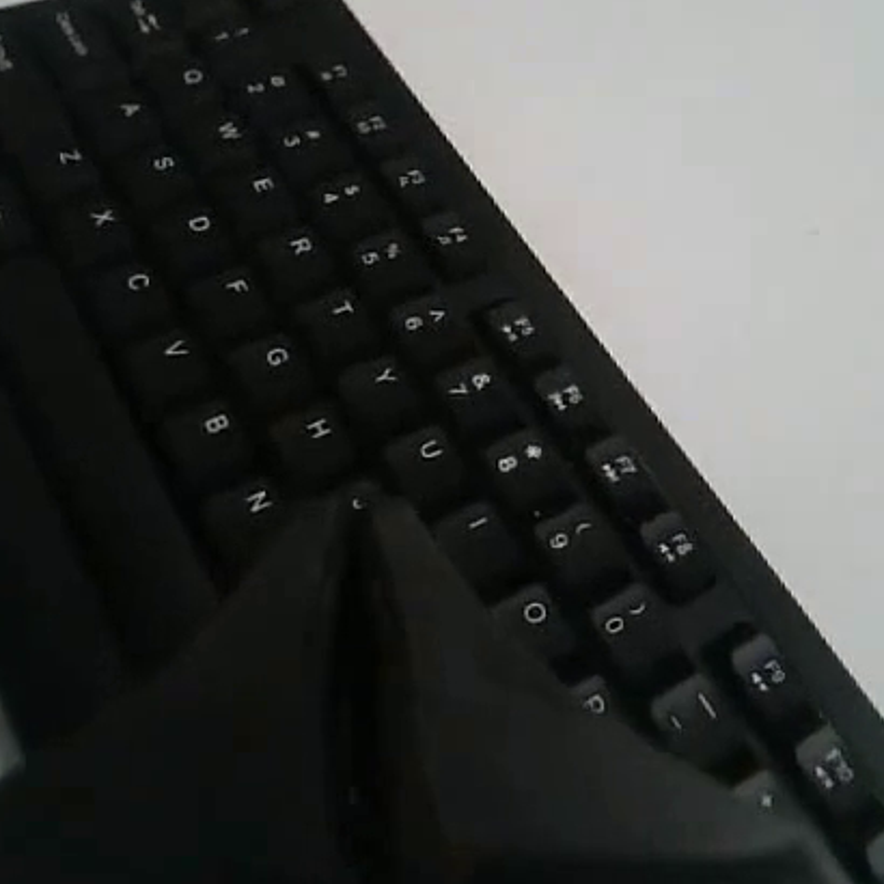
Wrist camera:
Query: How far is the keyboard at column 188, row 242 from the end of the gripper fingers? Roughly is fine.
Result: 5 inches
